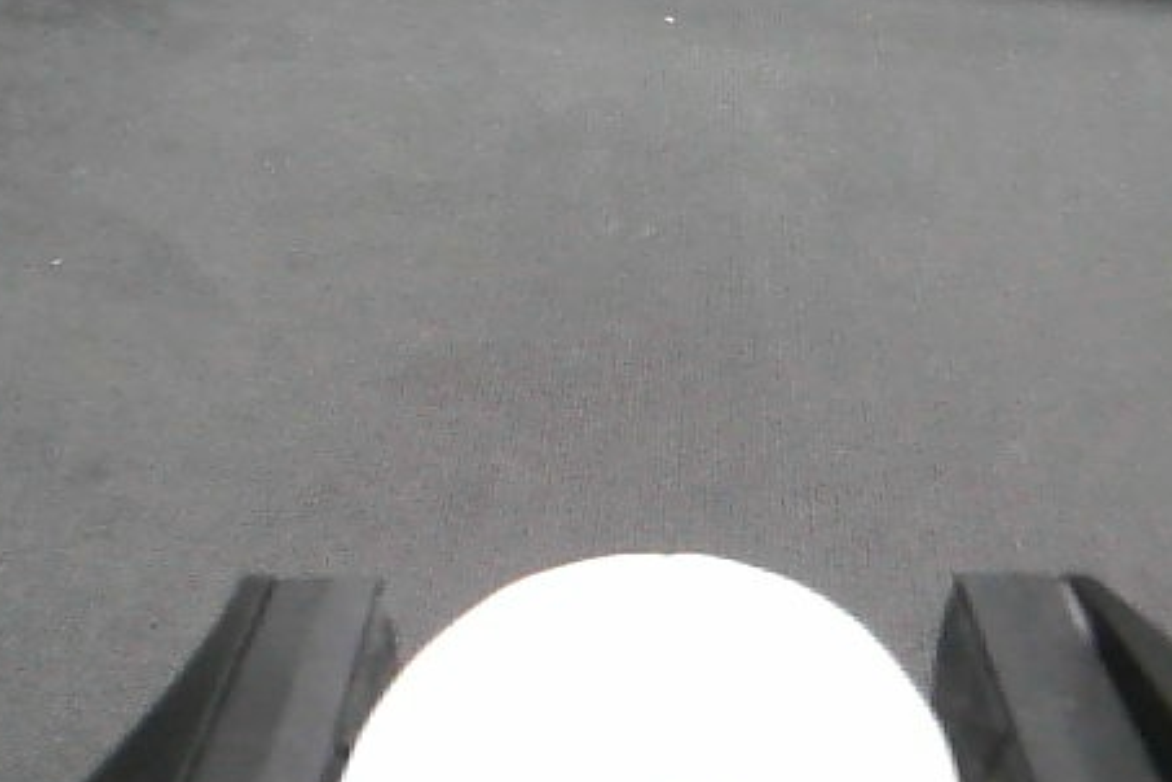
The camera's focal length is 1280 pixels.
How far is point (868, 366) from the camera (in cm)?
54.7
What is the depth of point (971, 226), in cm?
64.2
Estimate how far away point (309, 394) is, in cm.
50.4
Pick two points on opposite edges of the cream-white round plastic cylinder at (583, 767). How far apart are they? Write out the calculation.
Physical span: about 4.5 cm
Opposite edges: (345, 767), (953, 767)
Apparent span = 953 - 345 = 608 px
